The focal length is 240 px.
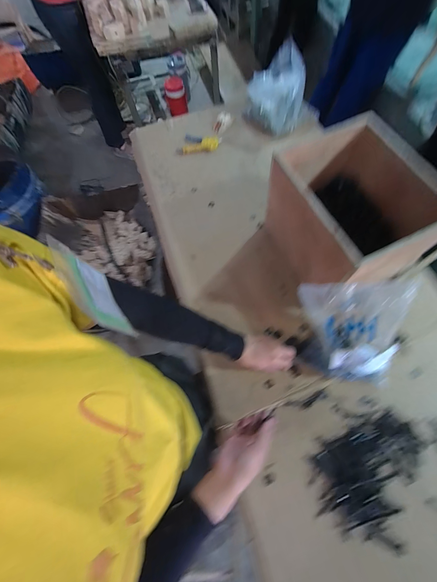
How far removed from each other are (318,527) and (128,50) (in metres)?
1.920

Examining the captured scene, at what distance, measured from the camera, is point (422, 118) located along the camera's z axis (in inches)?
41.47

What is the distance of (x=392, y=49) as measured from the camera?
1.066 meters

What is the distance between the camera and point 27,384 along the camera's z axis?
174 mm

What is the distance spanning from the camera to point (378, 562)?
1.317ft

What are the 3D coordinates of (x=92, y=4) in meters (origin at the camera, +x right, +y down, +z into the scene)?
(-0.593, -1.397, 1.303)

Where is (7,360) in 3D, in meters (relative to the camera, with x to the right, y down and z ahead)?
(-0.137, 0.047, 0.171)

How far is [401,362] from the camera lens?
1.801 ft

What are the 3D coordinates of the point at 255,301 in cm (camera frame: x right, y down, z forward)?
(11.0, 3.2, 64.4)

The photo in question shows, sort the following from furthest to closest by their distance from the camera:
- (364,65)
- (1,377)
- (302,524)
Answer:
(364,65)
(302,524)
(1,377)

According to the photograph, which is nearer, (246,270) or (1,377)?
(1,377)

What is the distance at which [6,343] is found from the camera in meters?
0.173

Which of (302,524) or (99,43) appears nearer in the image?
(302,524)

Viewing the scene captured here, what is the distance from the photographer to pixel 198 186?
0.815m

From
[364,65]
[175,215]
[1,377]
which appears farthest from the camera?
[364,65]

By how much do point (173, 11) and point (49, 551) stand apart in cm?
199.7

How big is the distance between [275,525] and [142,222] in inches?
67.94

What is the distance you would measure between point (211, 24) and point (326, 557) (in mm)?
2016

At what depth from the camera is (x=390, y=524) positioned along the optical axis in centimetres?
42.1

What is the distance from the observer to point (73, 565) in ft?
0.519

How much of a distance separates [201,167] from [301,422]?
0.829 m

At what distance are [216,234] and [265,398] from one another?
49.1cm

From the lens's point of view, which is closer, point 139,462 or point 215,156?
point 139,462
